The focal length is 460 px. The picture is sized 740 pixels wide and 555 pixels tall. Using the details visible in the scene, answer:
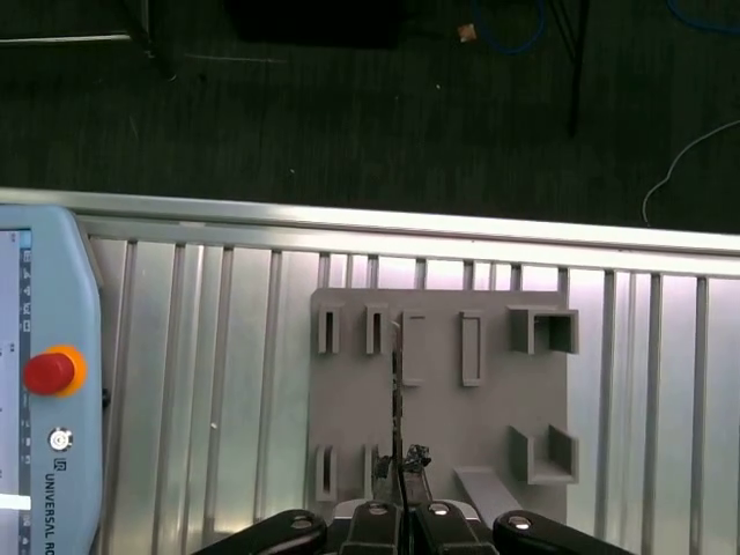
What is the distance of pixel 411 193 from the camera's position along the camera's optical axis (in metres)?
1.18

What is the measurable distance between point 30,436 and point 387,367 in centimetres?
26.8

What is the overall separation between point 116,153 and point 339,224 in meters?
1.06

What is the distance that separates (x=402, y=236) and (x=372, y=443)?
168 mm

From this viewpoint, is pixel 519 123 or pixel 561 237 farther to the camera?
pixel 519 123

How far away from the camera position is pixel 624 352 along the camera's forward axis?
377 millimetres

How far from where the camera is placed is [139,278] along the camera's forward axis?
370mm

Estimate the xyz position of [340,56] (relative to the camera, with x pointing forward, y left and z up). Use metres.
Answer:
(1.191, 0.073, 0.595)

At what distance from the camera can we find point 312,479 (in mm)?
364

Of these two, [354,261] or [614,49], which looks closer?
[354,261]

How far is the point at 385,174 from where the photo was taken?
46.46 inches

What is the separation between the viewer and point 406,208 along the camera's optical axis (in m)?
1.18

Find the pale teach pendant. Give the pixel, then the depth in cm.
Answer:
(47, 486), 32.7 cm

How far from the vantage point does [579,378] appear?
14.74 inches

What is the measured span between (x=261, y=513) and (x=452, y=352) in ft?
0.66

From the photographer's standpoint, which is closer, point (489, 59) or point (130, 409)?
point (130, 409)

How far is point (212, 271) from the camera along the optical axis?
373 mm

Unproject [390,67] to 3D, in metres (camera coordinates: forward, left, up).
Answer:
(1.196, -0.057, 0.567)
